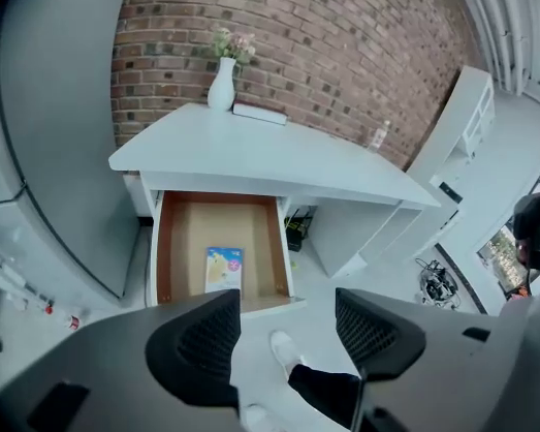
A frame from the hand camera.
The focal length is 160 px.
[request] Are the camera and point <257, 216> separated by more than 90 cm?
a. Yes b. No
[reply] b. No
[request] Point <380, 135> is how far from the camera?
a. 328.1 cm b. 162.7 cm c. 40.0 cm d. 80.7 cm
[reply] d. 80.7 cm
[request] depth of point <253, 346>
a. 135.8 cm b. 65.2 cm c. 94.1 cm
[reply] b. 65.2 cm
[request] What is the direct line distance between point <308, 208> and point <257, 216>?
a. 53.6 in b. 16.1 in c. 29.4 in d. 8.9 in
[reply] c. 29.4 in
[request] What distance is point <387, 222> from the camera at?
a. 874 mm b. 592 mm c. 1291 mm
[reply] a. 874 mm
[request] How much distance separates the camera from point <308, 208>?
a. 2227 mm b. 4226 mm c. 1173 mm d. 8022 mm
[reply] c. 1173 mm
